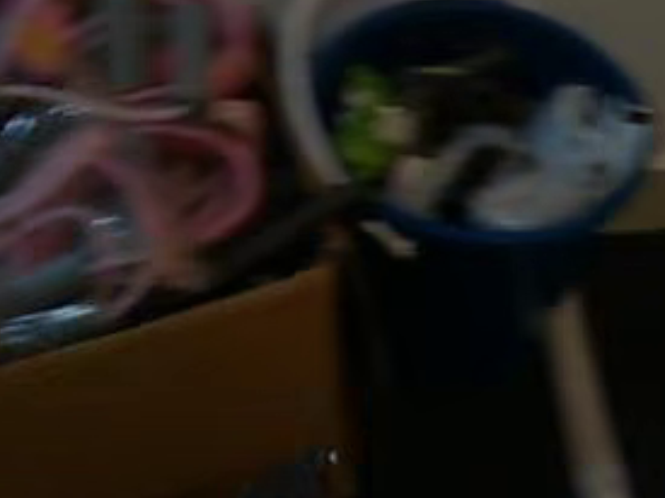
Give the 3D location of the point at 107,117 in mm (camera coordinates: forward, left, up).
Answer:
(764, 163, 96)

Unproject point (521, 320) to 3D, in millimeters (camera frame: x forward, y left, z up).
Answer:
(919, -179, -66)

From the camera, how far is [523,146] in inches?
34.86

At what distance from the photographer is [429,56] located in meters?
0.933

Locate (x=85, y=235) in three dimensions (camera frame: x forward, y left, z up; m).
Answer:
(0.717, 0.169, 0.008)

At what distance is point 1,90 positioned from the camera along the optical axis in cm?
75.4

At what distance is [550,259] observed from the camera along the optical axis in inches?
32.99

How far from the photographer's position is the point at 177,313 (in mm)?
699

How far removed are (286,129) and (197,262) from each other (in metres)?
0.164

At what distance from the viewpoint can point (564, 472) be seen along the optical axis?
94.5cm

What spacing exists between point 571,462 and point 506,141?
0.327 m

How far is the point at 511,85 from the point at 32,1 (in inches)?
16.37

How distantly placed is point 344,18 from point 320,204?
243 millimetres

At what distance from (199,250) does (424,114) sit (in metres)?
0.265

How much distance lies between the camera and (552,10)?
98.3 centimetres

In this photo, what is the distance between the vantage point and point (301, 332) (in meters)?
0.744

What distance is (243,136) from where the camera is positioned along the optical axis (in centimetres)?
80.7

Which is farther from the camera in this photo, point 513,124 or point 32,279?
point 513,124

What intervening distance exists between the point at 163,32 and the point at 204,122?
0.300 ft
